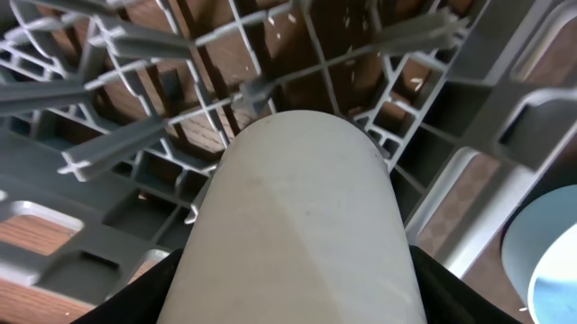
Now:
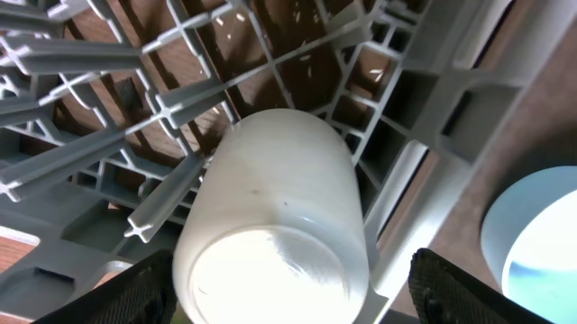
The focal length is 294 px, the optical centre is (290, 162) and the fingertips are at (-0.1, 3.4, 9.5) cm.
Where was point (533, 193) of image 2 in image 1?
[562, 207]
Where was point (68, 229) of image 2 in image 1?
[109, 215]
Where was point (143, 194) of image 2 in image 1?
[179, 185]
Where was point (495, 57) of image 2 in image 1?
[560, 73]
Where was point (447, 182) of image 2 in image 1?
[508, 187]
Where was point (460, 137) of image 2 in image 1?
[517, 146]
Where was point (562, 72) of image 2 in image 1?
out of view
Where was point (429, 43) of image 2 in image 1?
[478, 57]
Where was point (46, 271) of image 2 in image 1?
[91, 255]
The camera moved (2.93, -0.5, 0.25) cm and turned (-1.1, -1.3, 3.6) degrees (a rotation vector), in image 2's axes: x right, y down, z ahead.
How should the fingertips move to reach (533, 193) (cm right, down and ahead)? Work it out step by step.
In image 1: (562, 207)
Lens distortion: small
Without the rotation = (562, 207) rotated by (1.1, 1.3, -3.6) degrees = (576, 184)
Shift in x = 576 - 533 = 43 px
Pixels from centre = 576 - 290 = 286 px
Depth = (focal length * move right - pixels from centre * move ahead) / shift = (294 * 2.93 - 286 * 0.25) / 43 = (861.42 - 71.5) / 43 = 789.92 / 43 = 18.4 cm
Right of the camera ~ 15.4 cm
Down from the camera ~ 2.0 cm
Offset = (right, down, depth) - fingertips = (15.4, 2.0, 18.4) - (-0.1, 3.4, 9.5) = (15.5, -1.4, 8.9) cm
If I closed now, would that point be between the fingertips? no
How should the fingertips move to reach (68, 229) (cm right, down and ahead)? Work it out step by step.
In image 1: (109, 215)
Lens distortion: small
Without the rotation = (109, 215) rotated by (1.1, 1.3, -3.6) degrees = (122, 219)
Shift in x = 122 - 68 = 54 px
Pixels from centre = 122 - 290 = -168 px
Depth = (focal length * move right - pixels from centre * move ahead) / shift = (294 * 2.93 - (-168) * 0.25) / 54 = (861.42 - (-42)) / 54 = 903.42 / 54 = 16.7 cm
Right of the camera ~ -12.8 cm
Down from the camera ~ 3.9 cm
Offset = (right, down, depth) - fingertips = (-12.8, 3.9, 16.7) - (-0.1, 3.4, 9.5) = (-12.7, 0.5, 7.2) cm
If I closed now, would that point be between the fingertips? no
